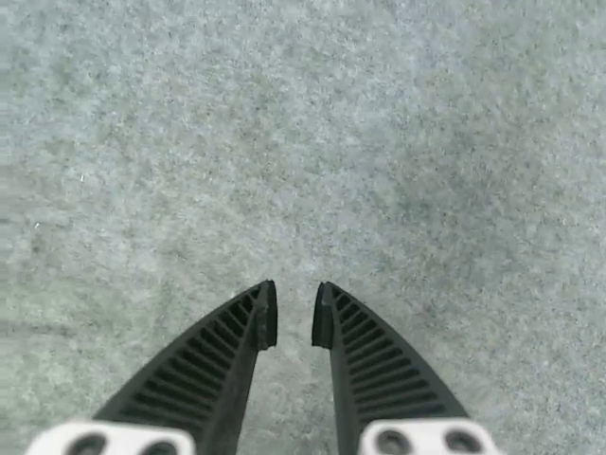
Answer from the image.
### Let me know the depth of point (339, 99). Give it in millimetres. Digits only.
261

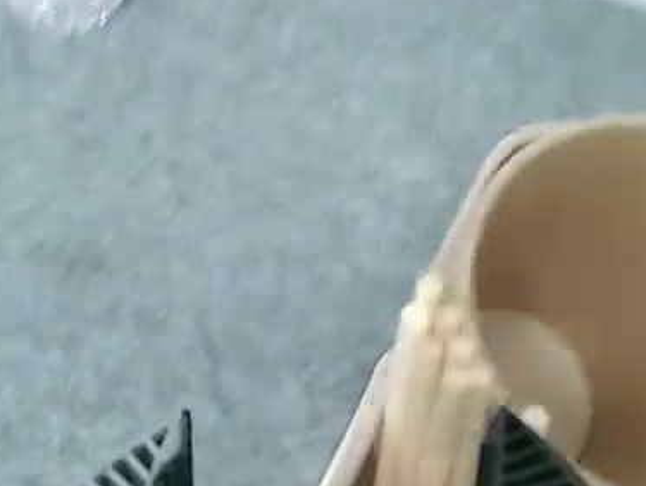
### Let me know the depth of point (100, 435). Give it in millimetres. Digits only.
283

